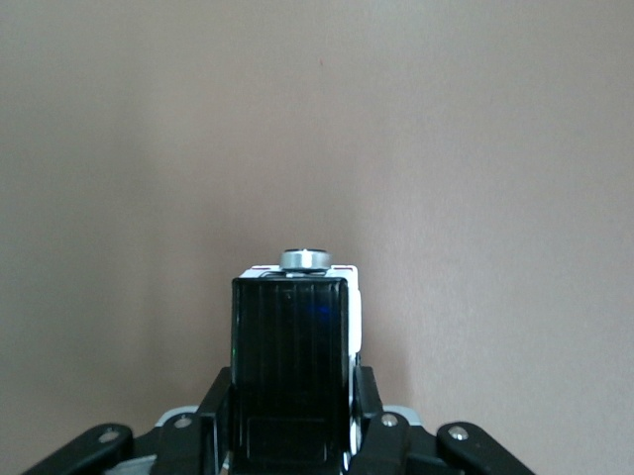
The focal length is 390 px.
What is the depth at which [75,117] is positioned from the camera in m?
0.209

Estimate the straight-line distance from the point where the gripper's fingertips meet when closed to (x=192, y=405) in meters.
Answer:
0.058

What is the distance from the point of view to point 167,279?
0.193 m

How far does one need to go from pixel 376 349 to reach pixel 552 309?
0.083 meters

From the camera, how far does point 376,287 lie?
0.184 meters

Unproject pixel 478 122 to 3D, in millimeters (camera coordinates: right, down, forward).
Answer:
(79, -60, 190)

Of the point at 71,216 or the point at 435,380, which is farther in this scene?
the point at 71,216

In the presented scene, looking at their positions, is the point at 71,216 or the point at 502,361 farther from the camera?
the point at 71,216

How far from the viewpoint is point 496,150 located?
18.7 centimetres

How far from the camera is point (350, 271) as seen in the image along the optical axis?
0.157 meters

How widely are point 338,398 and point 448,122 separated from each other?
5.57 inches

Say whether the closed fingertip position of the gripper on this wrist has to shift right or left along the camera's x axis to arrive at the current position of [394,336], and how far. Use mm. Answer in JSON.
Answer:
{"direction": "right", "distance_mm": 46}

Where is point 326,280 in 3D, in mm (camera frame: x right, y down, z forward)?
(2, 13, 130)

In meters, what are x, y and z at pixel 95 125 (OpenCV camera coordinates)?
(-0.122, -0.064, 0.207)

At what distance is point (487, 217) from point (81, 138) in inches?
8.51

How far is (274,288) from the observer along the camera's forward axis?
0.131 metres

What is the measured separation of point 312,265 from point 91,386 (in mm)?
137

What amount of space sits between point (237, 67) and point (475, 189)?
0.139 metres

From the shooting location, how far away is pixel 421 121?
0.631 ft

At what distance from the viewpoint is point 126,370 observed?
0.622 feet

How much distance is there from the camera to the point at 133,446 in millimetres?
110

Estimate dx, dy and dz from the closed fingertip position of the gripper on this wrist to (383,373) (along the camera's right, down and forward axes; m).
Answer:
(0.040, 0.000, 0.015)

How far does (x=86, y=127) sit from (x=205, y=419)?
173 mm

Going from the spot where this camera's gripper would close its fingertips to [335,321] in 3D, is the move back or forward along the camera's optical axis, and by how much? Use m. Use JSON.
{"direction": "back", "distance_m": 0.036}
